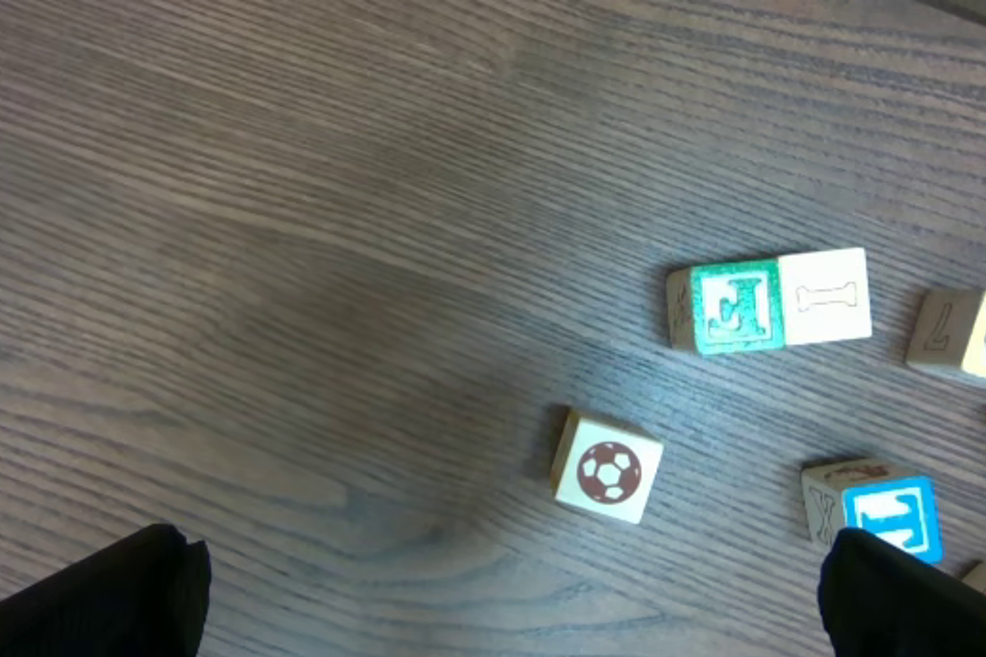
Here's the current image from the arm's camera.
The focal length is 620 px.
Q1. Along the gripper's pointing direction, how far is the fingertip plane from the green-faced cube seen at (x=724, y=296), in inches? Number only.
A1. 4.9

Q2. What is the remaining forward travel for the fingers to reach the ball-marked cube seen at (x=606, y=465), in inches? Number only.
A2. 4.0

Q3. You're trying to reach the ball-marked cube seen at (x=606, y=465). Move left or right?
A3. right

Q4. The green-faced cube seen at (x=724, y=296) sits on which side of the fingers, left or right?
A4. right

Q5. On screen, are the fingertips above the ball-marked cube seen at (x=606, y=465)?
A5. no

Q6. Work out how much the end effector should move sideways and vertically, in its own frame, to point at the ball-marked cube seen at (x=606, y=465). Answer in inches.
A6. right 1.6 / down 2.3

